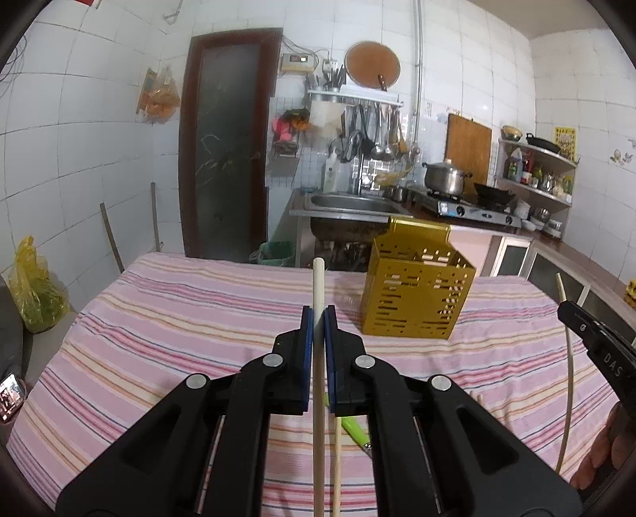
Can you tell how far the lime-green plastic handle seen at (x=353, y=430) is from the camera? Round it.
20 cm

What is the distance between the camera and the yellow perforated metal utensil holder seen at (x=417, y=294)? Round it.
32 cm

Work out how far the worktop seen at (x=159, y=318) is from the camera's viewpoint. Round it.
32 cm

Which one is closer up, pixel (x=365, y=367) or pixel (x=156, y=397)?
pixel (x=365, y=367)

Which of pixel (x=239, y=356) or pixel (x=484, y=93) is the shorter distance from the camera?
pixel (x=239, y=356)

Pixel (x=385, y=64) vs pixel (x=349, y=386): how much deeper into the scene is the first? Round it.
115 cm

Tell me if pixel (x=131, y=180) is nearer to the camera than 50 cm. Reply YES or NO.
NO

